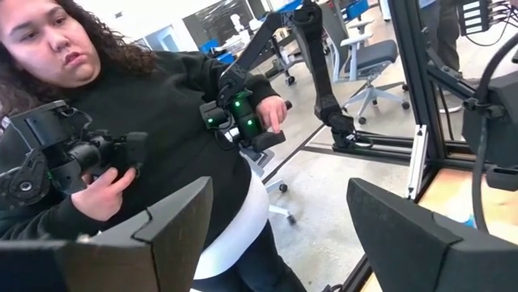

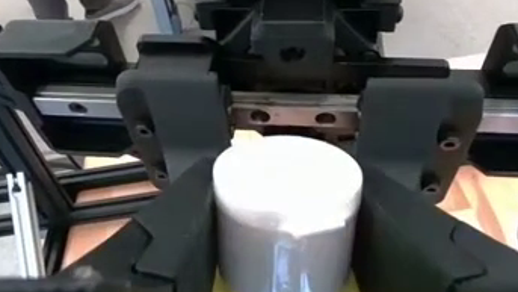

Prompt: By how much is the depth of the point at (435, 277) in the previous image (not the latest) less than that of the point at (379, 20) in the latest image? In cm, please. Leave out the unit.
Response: 7.9

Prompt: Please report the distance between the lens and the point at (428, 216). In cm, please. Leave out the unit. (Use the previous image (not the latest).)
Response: 7.1

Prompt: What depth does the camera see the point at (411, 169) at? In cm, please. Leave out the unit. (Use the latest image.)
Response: 13.0

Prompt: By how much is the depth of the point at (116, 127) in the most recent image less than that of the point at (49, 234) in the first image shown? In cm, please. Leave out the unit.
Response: 21.8

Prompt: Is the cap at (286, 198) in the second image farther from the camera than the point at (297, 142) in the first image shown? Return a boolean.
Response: False

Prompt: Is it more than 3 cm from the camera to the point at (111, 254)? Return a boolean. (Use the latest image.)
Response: True

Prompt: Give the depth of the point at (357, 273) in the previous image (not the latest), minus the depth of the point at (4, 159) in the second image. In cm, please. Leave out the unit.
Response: -6.8

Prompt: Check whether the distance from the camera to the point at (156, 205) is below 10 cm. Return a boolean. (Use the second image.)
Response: True

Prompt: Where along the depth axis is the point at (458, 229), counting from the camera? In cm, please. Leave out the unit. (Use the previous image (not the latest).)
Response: 6.5

